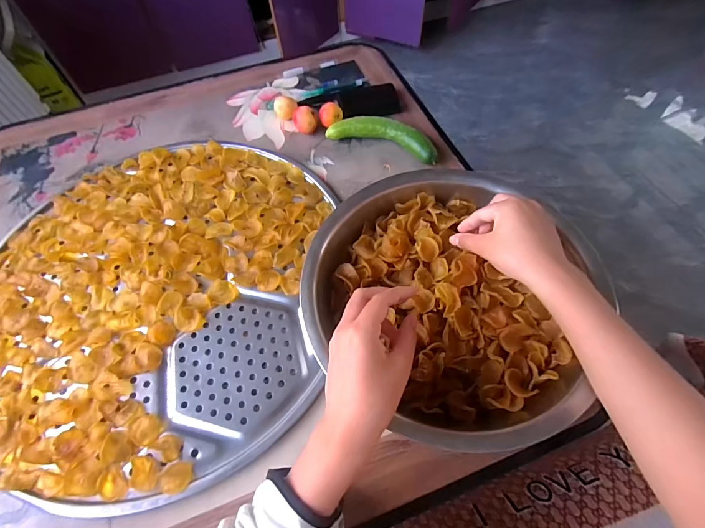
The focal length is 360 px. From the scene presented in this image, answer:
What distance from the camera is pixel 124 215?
53.9 cm

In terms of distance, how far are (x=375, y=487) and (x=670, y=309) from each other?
50.15 inches

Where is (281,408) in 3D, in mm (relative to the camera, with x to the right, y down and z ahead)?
(-78, 161, 397)

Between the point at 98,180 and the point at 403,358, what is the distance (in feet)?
1.88

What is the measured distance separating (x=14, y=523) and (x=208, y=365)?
226mm

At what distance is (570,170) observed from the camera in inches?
56.13

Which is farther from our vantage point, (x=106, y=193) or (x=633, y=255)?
(x=633, y=255)

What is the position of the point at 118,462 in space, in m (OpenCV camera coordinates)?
(-0.244, 0.208, 0.374)

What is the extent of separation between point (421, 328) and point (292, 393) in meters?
0.16

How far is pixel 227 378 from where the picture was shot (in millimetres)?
418

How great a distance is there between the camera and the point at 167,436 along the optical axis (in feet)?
1.26

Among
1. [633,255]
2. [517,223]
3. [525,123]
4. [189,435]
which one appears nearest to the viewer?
[517,223]

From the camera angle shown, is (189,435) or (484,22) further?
(484,22)

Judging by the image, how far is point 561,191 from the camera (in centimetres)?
142.9

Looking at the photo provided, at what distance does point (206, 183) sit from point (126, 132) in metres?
0.23

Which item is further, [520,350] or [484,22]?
[484,22]

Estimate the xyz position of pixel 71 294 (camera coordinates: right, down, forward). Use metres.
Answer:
(-0.375, 0.040, 0.477)

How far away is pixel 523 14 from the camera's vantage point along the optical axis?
84.51 inches

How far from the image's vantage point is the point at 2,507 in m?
0.36

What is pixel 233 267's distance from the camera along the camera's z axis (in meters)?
0.49

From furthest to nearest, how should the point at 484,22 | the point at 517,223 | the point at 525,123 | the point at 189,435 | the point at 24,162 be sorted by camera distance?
the point at 484,22
the point at 525,123
the point at 24,162
the point at 189,435
the point at 517,223

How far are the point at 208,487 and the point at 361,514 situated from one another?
0.15 m

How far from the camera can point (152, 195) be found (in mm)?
557
